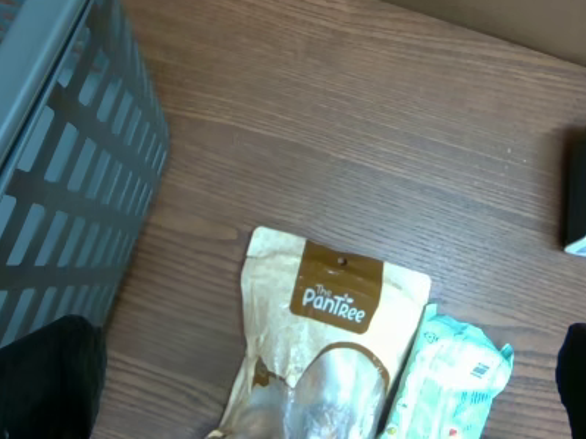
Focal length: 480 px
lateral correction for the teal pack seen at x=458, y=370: right
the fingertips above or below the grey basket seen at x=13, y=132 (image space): below
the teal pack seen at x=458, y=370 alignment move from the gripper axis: right: 10.3 cm, down: 22.9 cm
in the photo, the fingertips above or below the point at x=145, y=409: above
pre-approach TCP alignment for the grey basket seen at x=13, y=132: left: 9.8 cm, up: 1.9 cm
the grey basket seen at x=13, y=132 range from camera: 14.9 cm
